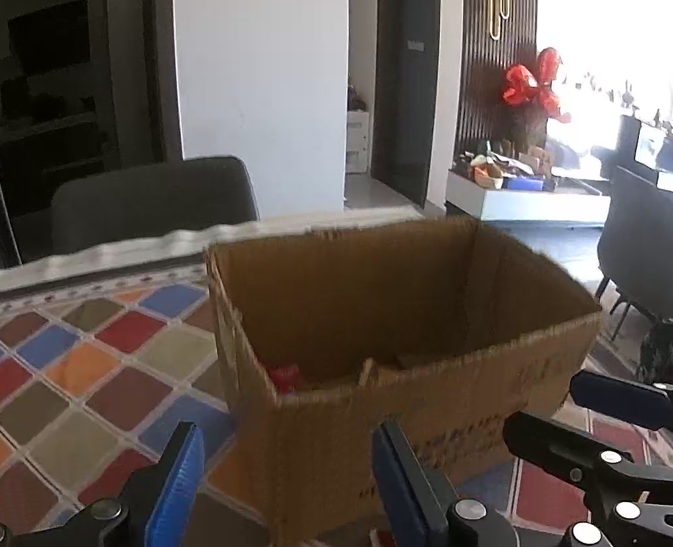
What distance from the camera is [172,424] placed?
309mm

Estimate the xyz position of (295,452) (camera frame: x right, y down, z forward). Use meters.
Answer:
(-0.017, 0.077, 0.165)

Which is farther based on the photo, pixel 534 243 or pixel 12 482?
pixel 534 243

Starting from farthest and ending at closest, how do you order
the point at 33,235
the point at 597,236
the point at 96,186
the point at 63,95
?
the point at 597,236 > the point at 63,95 > the point at 33,235 > the point at 96,186

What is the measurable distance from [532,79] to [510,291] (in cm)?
264.7

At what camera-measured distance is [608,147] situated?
116.80 inches

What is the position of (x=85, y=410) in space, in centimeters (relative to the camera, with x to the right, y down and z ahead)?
(-22.7, 12.0, 30.8)

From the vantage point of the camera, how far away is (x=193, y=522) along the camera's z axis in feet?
0.760

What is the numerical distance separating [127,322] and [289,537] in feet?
1.061

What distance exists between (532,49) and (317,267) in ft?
9.674

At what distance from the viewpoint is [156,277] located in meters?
0.525

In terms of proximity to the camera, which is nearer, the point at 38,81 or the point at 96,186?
the point at 96,186

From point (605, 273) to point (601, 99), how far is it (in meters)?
2.304

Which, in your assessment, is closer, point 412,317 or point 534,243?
point 412,317

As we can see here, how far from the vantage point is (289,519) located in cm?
19.9

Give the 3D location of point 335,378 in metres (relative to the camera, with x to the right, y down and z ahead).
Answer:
(0.000, 0.094, 0.360)

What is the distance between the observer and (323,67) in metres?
1.340

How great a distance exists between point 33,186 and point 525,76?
3661 mm

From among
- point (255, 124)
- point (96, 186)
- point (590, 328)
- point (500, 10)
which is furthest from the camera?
point (500, 10)

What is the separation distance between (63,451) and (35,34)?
11.553 ft

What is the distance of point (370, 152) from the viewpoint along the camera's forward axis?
12.093 feet

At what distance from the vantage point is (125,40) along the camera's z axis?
1158 mm

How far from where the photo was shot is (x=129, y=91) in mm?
1259
